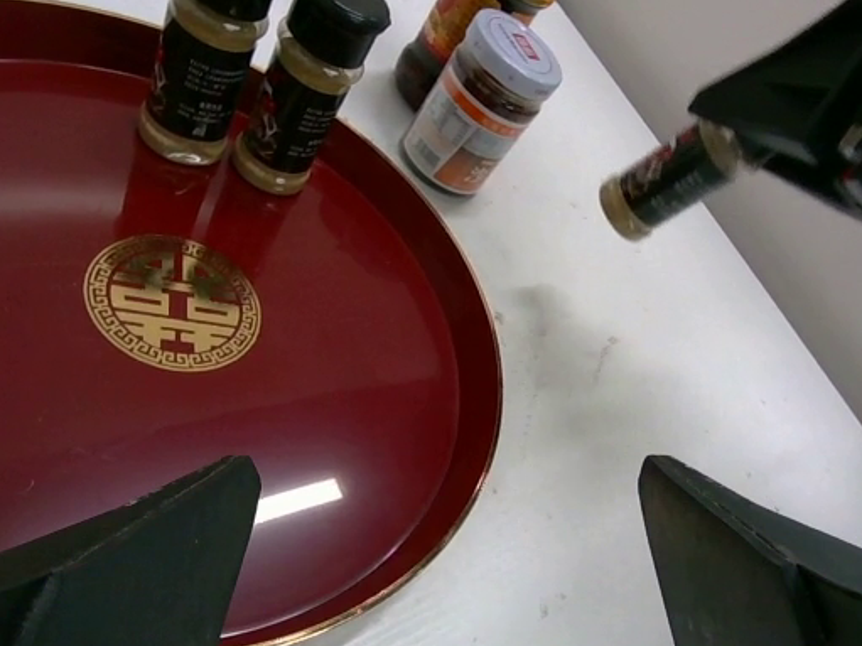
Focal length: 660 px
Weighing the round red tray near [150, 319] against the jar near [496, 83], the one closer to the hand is the round red tray.
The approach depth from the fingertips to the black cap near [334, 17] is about 205 mm.
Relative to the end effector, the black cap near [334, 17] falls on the left.
